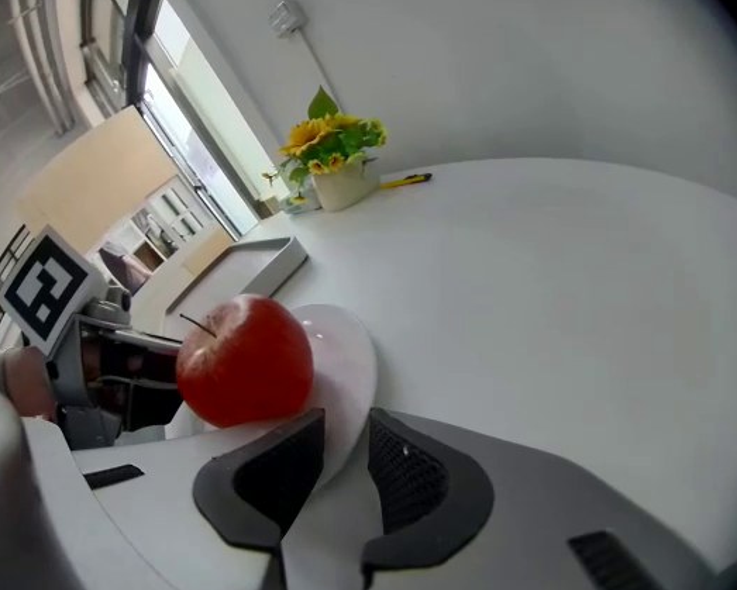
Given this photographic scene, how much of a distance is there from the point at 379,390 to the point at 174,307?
56.1cm

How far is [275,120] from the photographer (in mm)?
556

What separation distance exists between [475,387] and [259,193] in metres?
1.817

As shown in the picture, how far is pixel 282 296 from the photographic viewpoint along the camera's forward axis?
0.782 ft

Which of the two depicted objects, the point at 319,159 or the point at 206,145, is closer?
the point at 319,159

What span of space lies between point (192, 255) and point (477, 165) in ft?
5.294

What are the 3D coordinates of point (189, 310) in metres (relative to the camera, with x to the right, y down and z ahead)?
(-0.354, 0.027, 0.337)

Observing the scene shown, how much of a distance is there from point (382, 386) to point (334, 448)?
4.5 cm

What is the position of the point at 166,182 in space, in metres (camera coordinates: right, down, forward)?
(-1.315, -0.786, 0.971)

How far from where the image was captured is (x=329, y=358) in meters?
0.131

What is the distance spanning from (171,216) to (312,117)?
1.534 meters

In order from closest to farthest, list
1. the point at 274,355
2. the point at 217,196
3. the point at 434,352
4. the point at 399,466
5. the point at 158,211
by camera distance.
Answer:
1. the point at 399,466
2. the point at 274,355
3. the point at 434,352
4. the point at 158,211
5. the point at 217,196

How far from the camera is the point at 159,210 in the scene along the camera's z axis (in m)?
1.045

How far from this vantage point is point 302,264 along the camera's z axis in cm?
27.9

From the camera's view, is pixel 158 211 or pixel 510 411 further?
pixel 158 211

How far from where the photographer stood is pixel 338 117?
0.987 ft

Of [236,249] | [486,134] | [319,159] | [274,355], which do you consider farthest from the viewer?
[236,249]

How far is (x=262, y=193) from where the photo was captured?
4.709 feet

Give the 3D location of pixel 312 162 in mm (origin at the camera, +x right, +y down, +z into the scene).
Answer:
(-86, -214, 304)

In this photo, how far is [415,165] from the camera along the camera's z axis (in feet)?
1.679

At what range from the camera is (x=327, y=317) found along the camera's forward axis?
0.150m

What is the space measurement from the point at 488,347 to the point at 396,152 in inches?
22.29

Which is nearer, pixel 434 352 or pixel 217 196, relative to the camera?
pixel 434 352
